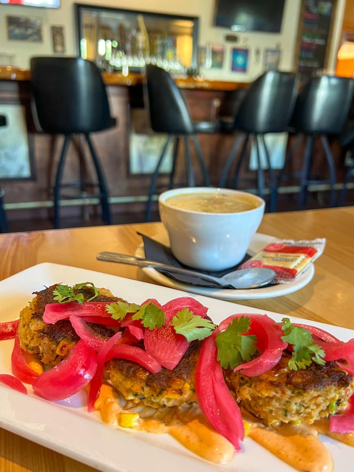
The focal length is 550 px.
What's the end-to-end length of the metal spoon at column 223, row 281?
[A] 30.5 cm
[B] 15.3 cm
[B]
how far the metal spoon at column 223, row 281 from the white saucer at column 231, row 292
1.3 cm
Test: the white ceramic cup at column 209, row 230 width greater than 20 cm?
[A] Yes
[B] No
[B]
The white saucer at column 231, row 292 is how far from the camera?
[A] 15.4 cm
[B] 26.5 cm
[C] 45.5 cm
[C]
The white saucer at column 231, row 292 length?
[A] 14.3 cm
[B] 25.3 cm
[A]
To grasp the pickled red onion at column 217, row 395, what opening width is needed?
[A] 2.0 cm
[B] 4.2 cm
[A]
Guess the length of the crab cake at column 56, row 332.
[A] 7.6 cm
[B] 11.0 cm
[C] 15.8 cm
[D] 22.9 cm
[A]
